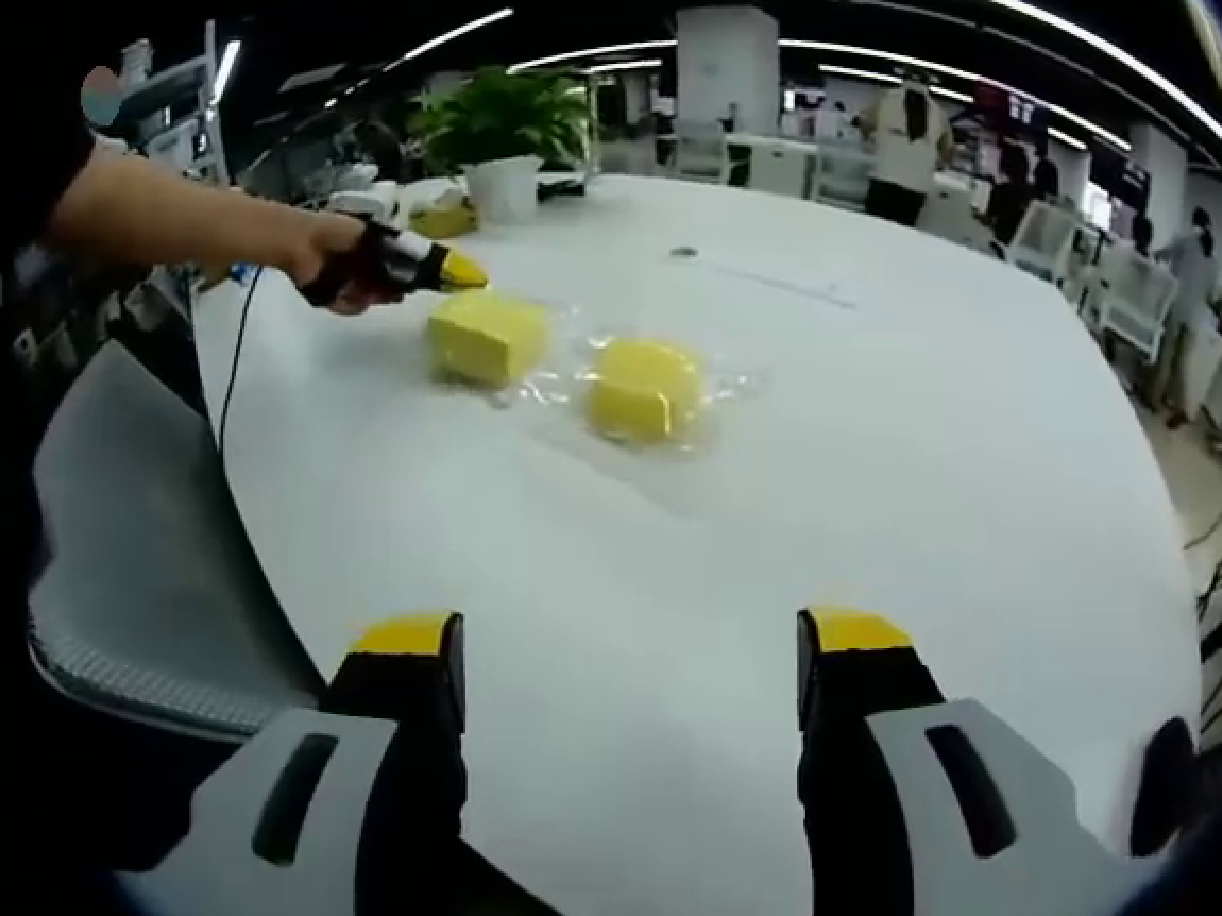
<question>If a photographer sorted just the yellow silicone block at (647, 383) and the potted plant into near and far layers, would the yellow silicone block at (647, 383) go in the background or the foreground?</question>
<answer>the foreground</answer>
<question>A helper must lay a rope straight from the camera to one object. Which requires the longest rope, the yellow silicone block at (647, 383) or the potted plant?</question>
<answer>the potted plant</answer>
